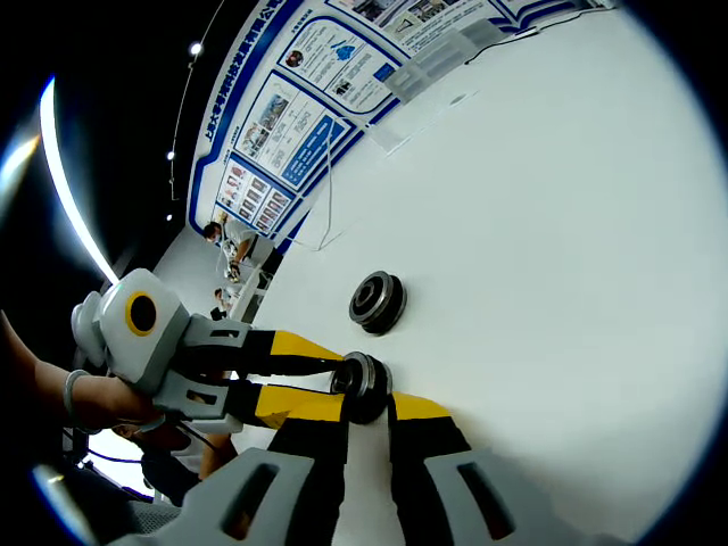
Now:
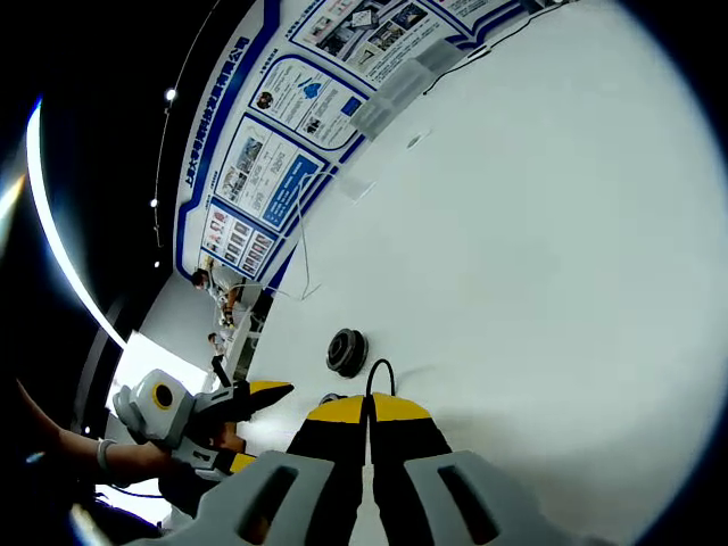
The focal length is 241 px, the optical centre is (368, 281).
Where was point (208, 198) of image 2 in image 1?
[227, 153]
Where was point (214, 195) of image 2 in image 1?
[233, 150]
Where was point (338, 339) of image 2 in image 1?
[369, 284]
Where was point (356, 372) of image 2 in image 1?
[387, 329]
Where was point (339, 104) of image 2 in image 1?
[372, 68]
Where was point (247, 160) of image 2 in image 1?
[271, 117]
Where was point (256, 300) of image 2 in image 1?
[267, 258]
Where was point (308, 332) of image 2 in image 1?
[324, 283]
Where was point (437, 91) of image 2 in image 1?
[480, 62]
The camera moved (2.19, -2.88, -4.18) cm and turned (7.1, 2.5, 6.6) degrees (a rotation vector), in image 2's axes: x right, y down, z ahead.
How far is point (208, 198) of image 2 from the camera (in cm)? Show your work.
Same point in image 1: (227, 153)
Lens distortion: too large to triangulate
Depth: about 245.9 cm
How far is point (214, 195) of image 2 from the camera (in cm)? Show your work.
Same point in image 1: (233, 150)
Lens distortion: too large to triangulate
Depth: about 242.2 cm
